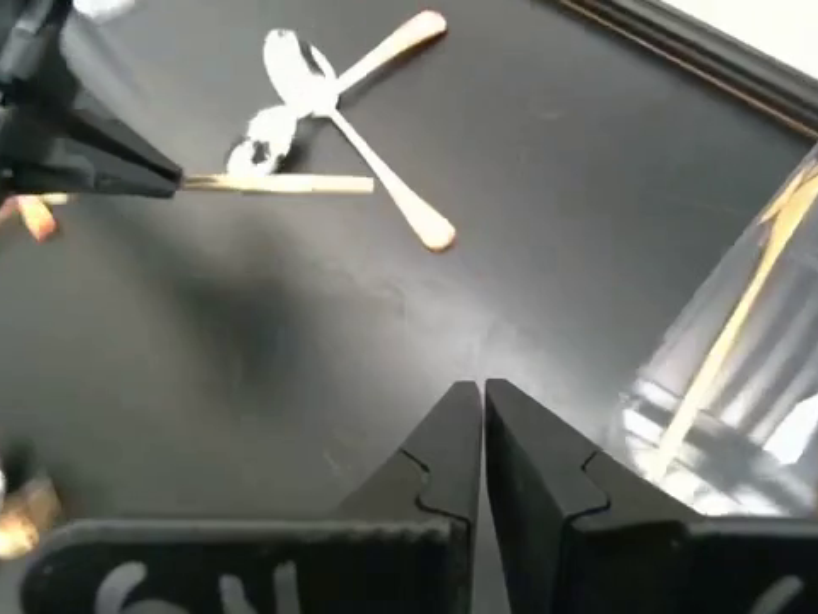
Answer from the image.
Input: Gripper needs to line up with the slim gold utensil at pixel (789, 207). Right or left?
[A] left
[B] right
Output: B
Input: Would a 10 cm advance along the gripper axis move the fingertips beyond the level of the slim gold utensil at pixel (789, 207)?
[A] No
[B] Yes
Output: A
